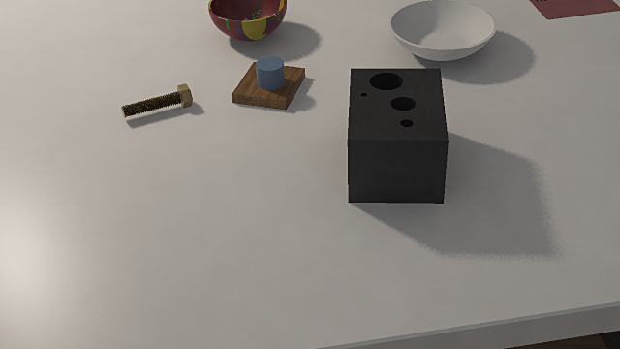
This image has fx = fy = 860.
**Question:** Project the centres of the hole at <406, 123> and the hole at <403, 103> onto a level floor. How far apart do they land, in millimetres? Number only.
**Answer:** 28

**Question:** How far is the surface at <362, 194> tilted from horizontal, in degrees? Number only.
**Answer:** 90

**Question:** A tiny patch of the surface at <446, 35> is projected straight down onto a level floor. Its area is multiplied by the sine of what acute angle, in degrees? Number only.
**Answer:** 88

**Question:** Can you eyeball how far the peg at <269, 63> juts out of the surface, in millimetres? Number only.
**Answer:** 21

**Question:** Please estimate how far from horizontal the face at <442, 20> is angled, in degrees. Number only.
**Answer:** 43

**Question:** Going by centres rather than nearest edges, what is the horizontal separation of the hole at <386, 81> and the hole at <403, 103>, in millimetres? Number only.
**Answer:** 36

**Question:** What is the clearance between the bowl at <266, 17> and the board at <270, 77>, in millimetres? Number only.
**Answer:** 39

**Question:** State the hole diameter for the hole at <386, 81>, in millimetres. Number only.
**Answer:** 28

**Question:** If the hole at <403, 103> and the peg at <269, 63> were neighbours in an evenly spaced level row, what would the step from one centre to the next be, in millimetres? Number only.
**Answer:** 166

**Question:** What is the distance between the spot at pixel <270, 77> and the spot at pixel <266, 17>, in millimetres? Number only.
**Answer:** 95

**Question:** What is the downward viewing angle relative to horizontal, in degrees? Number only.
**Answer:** 38

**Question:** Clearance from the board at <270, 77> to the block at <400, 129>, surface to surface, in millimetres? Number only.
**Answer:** 67

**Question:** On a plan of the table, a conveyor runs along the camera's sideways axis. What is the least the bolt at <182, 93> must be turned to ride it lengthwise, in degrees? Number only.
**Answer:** 24

